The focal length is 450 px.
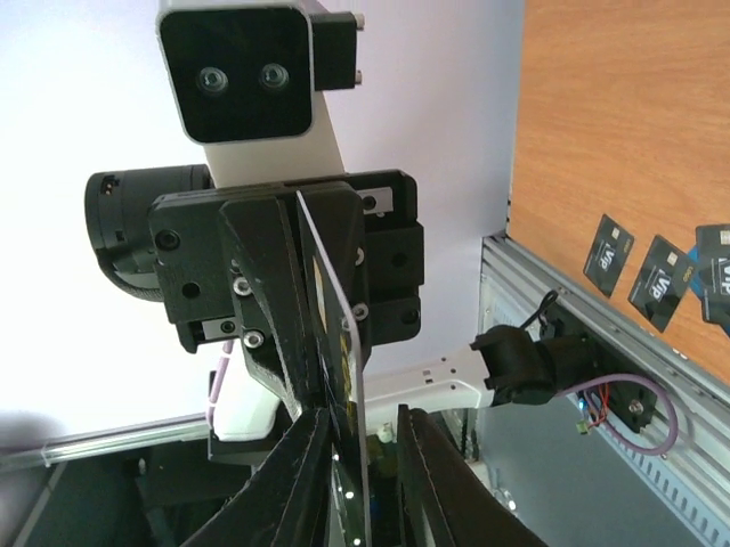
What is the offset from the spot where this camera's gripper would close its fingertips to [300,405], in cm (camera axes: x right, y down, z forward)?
(-1.4, -0.3, 0.5)

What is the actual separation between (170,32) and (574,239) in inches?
21.51

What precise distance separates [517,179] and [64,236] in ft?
2.21

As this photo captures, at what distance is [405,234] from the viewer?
17.8 centimetres

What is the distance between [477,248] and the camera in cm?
82.1

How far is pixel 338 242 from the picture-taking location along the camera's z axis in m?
0.13

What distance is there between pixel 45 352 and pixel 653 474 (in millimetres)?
855

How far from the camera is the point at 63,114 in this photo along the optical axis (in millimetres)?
584

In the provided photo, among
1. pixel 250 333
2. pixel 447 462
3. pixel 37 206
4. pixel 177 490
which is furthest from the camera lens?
pixel 177 490

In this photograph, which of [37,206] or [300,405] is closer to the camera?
[300,405]

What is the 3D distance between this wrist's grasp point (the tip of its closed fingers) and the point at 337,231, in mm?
61

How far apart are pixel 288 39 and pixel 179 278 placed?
0.09 m

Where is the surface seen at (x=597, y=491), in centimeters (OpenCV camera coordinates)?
(30.6, 28.8, 57.6)

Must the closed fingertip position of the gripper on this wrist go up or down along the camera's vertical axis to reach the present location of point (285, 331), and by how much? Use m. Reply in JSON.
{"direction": "up", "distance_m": 0.019}

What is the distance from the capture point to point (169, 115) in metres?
0.61

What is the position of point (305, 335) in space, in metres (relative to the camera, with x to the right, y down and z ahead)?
(-0.014, 0.016, 0.110)

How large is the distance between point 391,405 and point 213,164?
385mm

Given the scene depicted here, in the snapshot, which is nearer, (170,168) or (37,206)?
(170,168)

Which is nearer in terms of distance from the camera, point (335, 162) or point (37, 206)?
point (335, 162)

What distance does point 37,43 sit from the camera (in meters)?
0.55

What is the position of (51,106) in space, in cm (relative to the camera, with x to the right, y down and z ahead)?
(-40.3, -21.4, 57.8)

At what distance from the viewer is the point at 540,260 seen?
0.65 metres

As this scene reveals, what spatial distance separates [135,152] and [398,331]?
0.58 metres

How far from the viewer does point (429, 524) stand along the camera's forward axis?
63 millimetres

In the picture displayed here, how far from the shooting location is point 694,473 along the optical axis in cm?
42.3

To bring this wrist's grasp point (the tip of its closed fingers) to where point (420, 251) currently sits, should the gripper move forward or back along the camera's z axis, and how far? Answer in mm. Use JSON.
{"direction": "forward", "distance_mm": 87}

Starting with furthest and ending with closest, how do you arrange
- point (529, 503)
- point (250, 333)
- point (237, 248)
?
point (529, 503) → point (250, 333) → point (237, 248)
